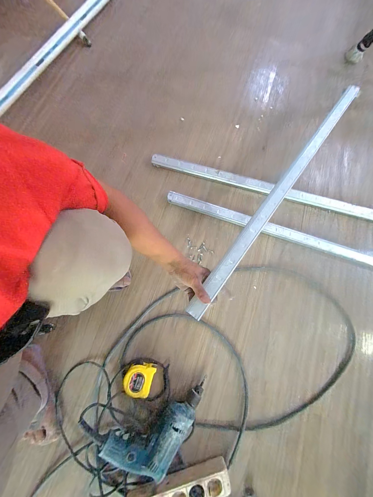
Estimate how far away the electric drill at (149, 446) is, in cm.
47.9
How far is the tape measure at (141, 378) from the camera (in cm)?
53.8
